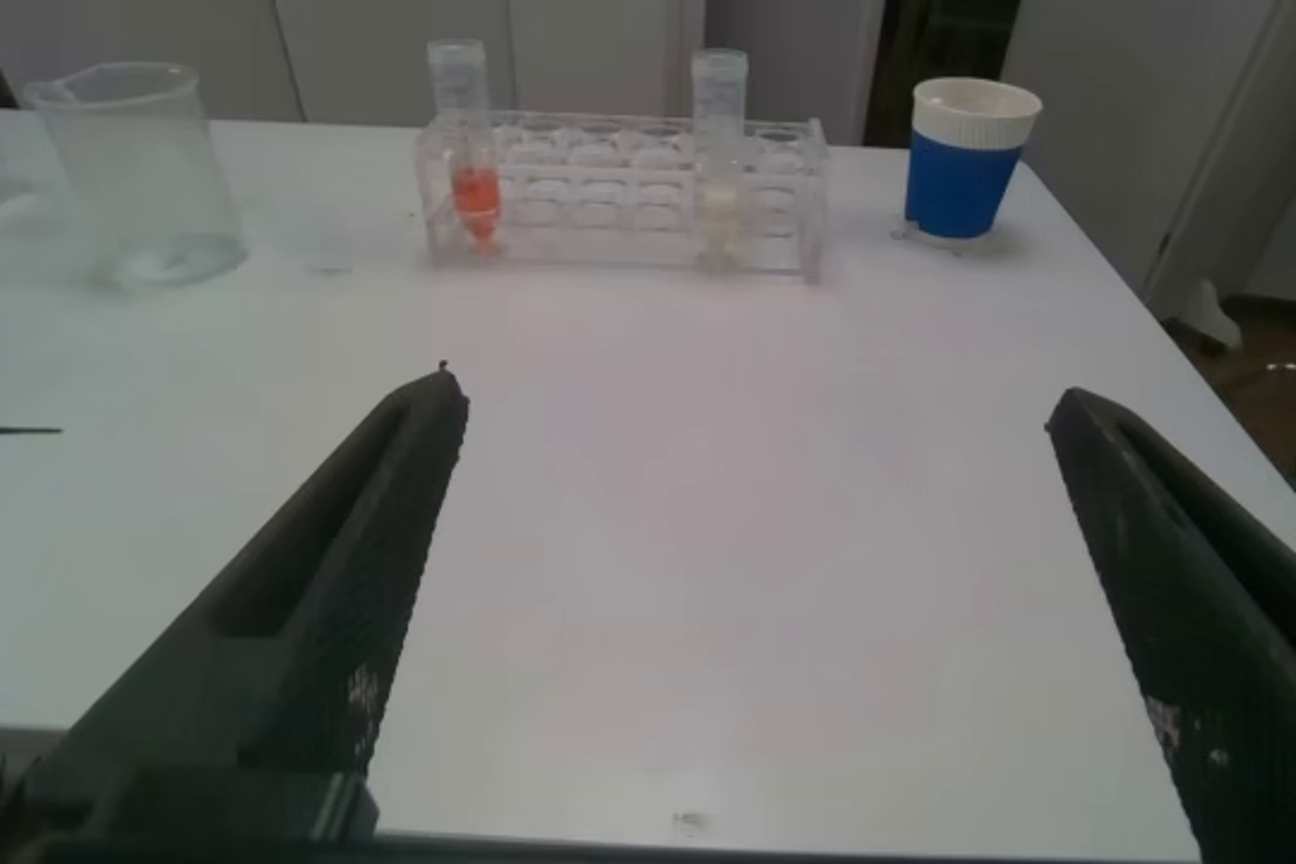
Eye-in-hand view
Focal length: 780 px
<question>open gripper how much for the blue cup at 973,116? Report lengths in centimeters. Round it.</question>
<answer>7 centimeters</answer>
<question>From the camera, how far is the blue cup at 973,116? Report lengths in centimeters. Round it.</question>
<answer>46 centimeters</answer>
